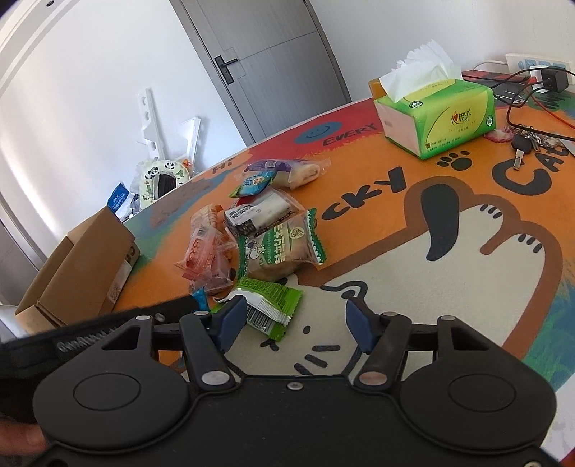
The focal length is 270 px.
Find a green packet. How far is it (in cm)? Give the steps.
Pixel: (272, 304)
Endpoints: (232, 290), (291, 317)
Size in pixels = √((291 − 232)² + (317 − 290)²) = 65 px
Actual size ≈ 4.6 cm
Depth = focal length × actual size / size in pixels = 270 × 4.6 / 65 = 19.1 cm
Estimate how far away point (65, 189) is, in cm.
175.2
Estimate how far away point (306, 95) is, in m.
1.789
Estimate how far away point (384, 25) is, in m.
0.851
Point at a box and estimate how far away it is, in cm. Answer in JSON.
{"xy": [446, 114], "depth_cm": 23.5}
